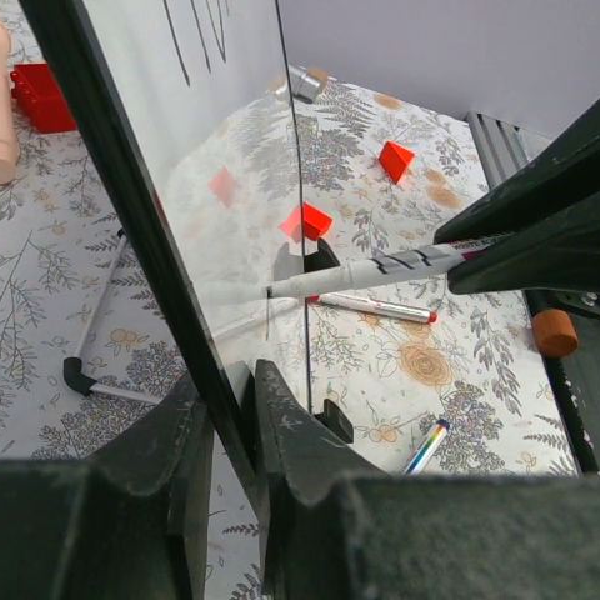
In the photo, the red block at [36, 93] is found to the left of the gripper.
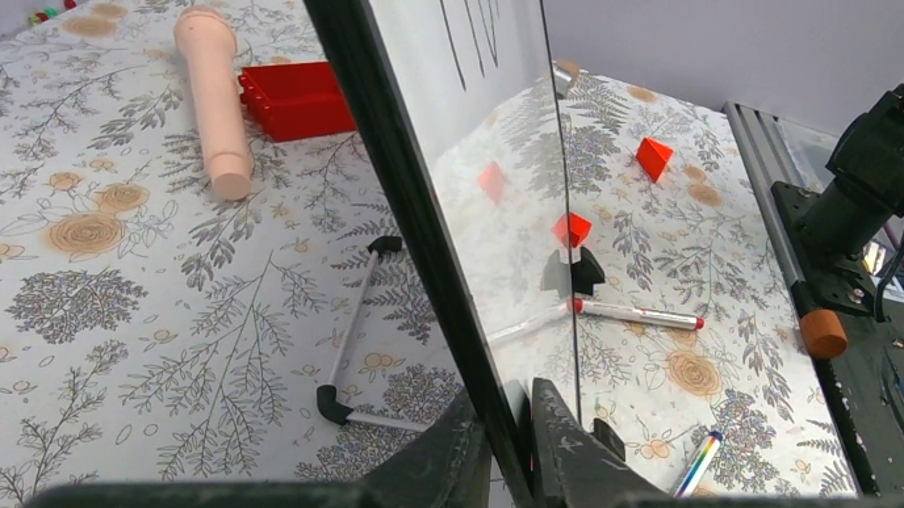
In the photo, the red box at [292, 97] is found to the left of the gripper.
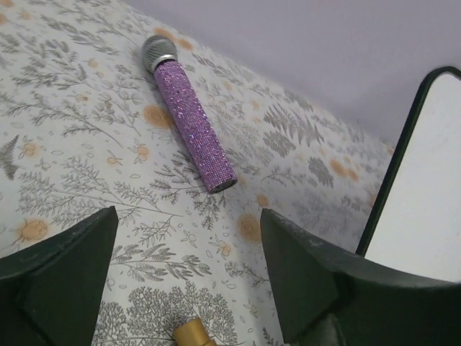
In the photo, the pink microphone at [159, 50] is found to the left of the gripper.
